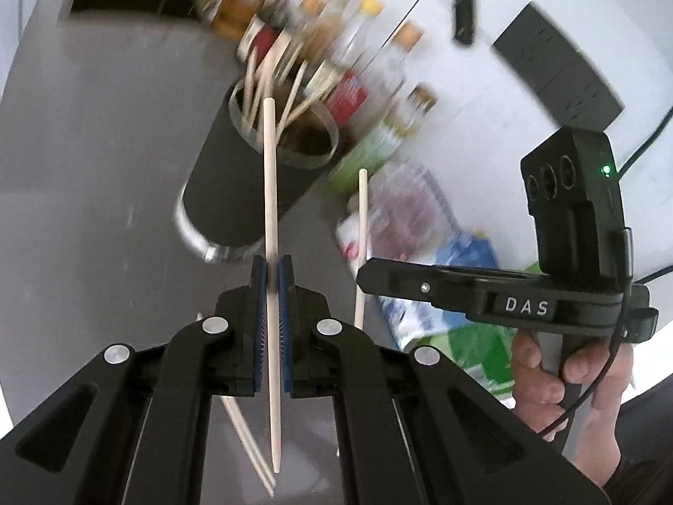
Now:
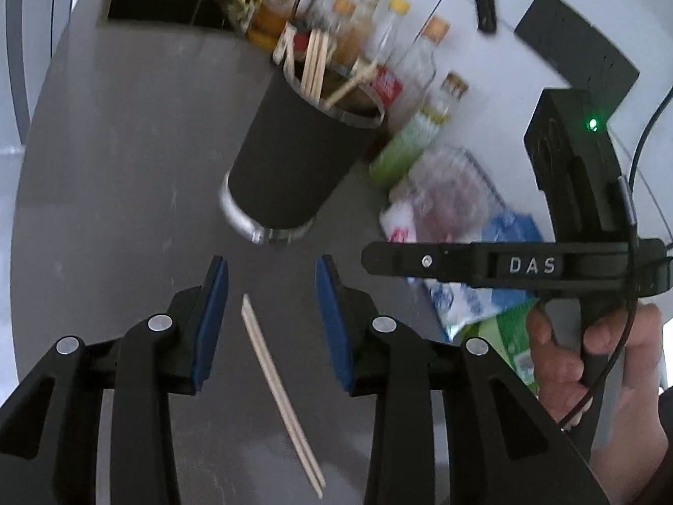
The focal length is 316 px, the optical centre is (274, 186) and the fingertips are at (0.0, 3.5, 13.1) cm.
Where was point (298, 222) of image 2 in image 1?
[253, 239]
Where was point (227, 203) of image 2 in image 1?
[180, 219]
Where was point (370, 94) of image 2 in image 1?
[323, 119]
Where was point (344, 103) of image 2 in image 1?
[298, 125]
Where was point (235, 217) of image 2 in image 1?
[187, 235]
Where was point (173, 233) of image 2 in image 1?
[130, 251]
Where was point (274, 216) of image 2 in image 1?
[227, 232]
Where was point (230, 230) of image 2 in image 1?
[183, 248]
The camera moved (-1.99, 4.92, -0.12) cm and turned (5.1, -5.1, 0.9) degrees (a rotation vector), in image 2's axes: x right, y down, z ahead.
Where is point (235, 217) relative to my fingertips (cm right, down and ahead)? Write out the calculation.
Same point in image 1: (187, 235)
Lens distortion: small
Corrected for the turn = (187, 235) rotated by (-5.1, 5.1, -0.9) degrees = (216, 264)
Parallax in y = 264 − 217 = 47 px
Pixels from centre = 264 − 186 = 78 px
Depth = (focal length × move down − pixels from centre × move ahead) ÷ parallax = (316 × 4.92 − 78 × (-0.12)) ÷ 47 = (1554.72 − (-9.36)) ÷ 47 = 1564.08 ÷ 47 = 33.3 cm
Right of the camera = (x − centre x) × depth ÷ focal length = (235 − 274) × 33.3 ÷ 316 = -4.1 cm
Down from the camera = (y − centre y) × depth ÷ focal length = (217 − 186) × 33.3 ÷ 316 = 3.3 cm
Offset = (right, down, depth) − fingertips = (-4.1, 3.3, 33.3) − (0.0, 3.5, 13.1) = (-4.1, -0.2, 20.2) cm
Between the fingers? no
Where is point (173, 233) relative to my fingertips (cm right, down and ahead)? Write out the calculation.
Same point in image 1: (130, 251)
Lens distortion: too large to triangulate
Depth ≈ 29.4 cm
Right of the camera ≈ -9.9 cm
Down from the camera ≈ 4.6 cm
Offset = (right, down, depth) − fingertips = (-9.9, 4.6, 29.4) − (0.0, 3.5, 13.1) = (-9.9, 1.1, 16.3) cm
Between the fingers? no
